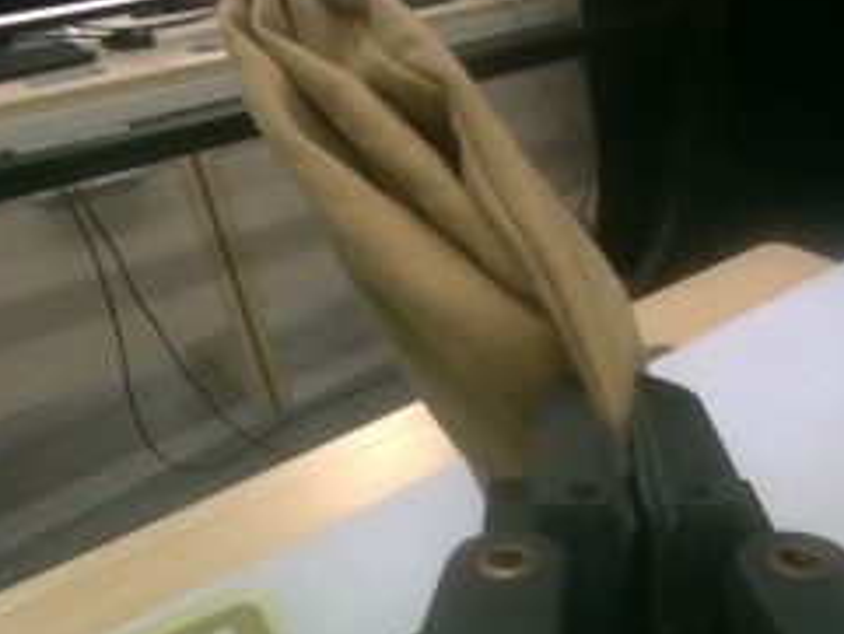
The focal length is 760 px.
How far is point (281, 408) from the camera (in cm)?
167.4
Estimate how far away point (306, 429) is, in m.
1.623
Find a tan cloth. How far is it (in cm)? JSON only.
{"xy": [478, 267], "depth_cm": 12.0}
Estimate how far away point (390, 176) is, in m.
0.120
